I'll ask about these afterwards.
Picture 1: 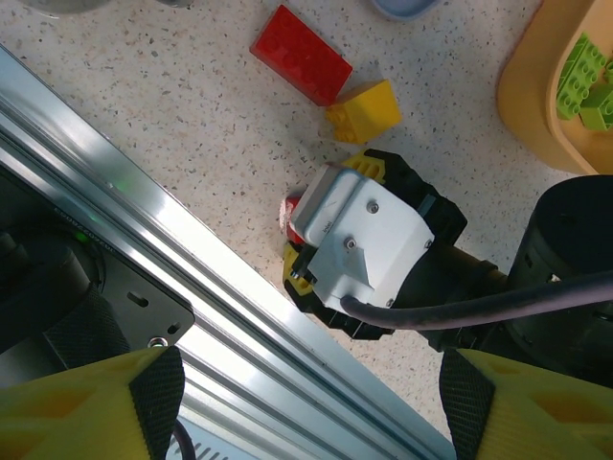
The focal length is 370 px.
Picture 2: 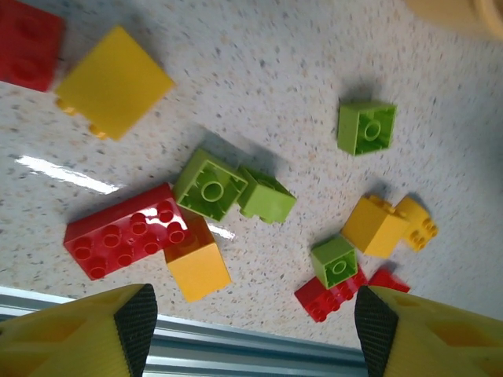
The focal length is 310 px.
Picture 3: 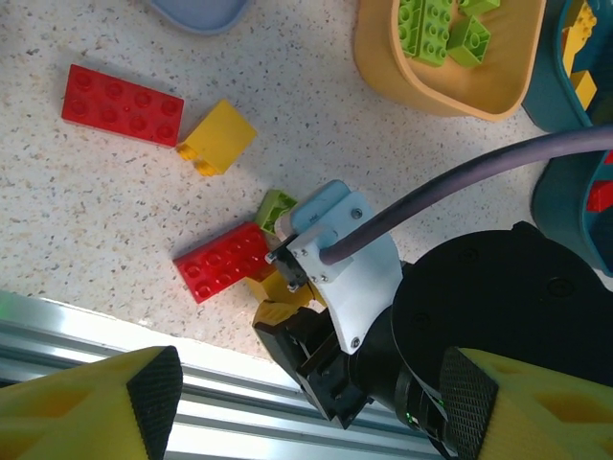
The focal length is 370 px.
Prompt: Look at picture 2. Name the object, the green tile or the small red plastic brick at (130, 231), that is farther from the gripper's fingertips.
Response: the green tile

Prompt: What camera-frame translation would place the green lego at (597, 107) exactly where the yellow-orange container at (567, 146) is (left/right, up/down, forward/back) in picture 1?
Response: left by 2.7 in, down by 1.9 in and back by 2.3 in

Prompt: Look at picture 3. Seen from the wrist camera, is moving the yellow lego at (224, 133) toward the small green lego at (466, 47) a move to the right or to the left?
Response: right

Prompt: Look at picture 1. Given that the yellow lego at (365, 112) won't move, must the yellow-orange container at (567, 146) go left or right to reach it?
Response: left

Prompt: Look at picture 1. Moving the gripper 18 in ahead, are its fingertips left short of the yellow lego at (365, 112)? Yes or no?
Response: no

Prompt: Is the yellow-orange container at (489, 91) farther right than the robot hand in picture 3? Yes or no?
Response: yes

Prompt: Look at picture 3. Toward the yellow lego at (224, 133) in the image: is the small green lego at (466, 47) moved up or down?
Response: down

